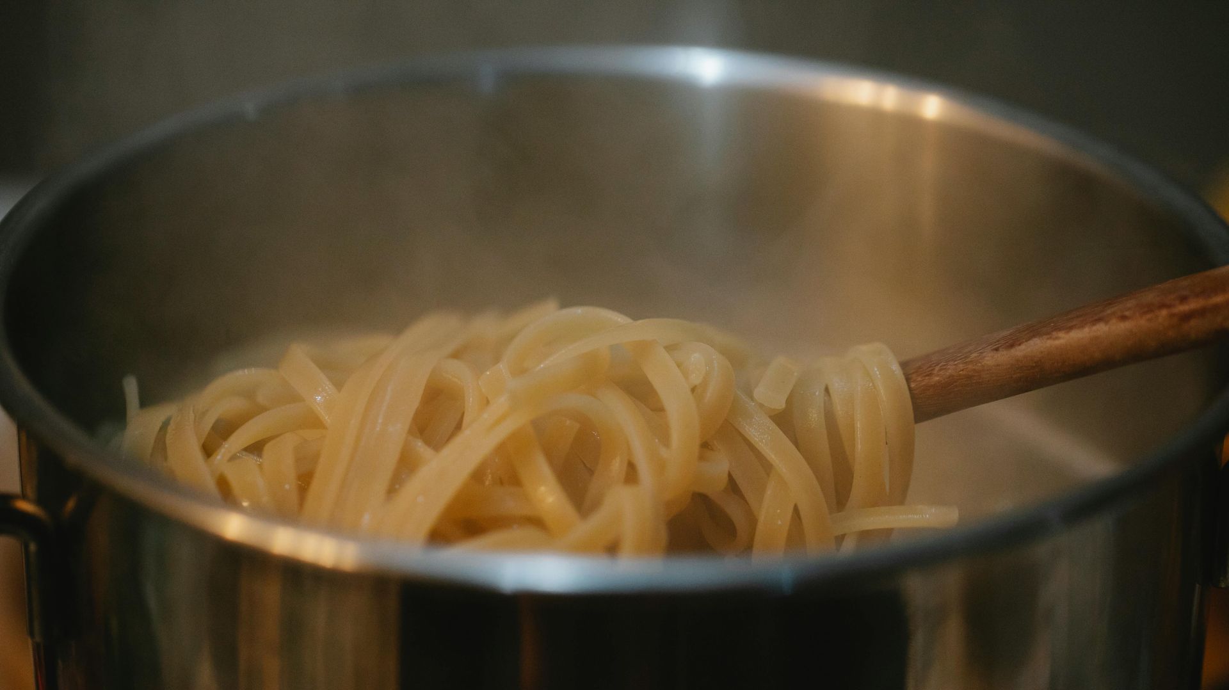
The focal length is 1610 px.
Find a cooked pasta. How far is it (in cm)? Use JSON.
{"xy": [552, 437], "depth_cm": 30.0}
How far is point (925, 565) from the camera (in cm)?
21.7
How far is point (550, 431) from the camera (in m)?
0.300
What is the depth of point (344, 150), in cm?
36.6
